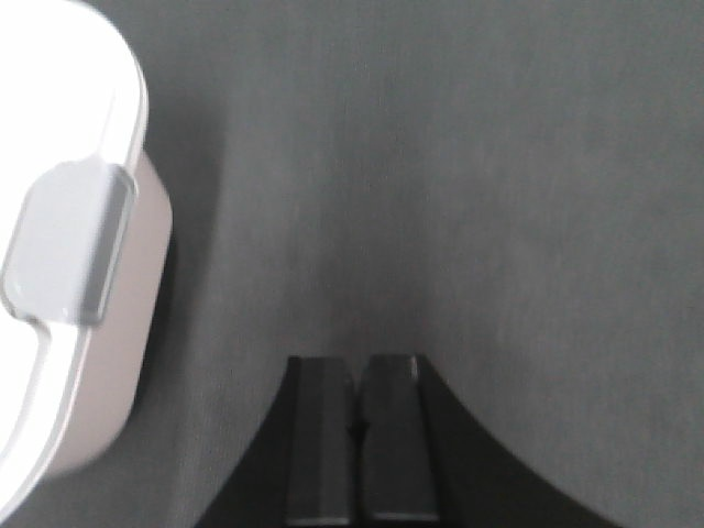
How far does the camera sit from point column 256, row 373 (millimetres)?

335 mm.

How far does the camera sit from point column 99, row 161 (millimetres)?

217 mm.

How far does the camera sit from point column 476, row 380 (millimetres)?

329 mm.

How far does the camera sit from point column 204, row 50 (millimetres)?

420 mm.

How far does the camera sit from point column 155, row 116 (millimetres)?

400 mm.

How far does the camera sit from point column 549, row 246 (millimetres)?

359 mm.

